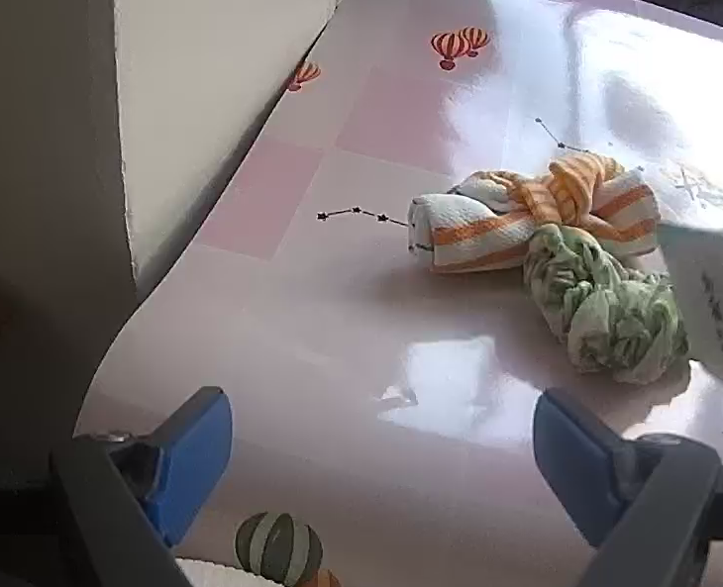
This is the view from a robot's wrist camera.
Which one is closer up, pixel x=156, y=374 or the table seen at x=474, y=89? Return JSON.
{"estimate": "pixel x=156, y=374"}
How far does the camera sit from pixel x=541, y=53? In centimeters, please. Return JSON.
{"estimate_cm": 51.3}
Looking at this photo, what's the depth of pixel x=120, y=46? In centimeters, please. Return JSON.
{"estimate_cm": 24.6}
Say the depth of pixel x=395, y=332. In centimeters, please. Return JSON.
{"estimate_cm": 32.3}
Is pixel x=372, y=542 set back farther from the camera than pixel x=44, y=524? Return JSON.
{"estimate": true}
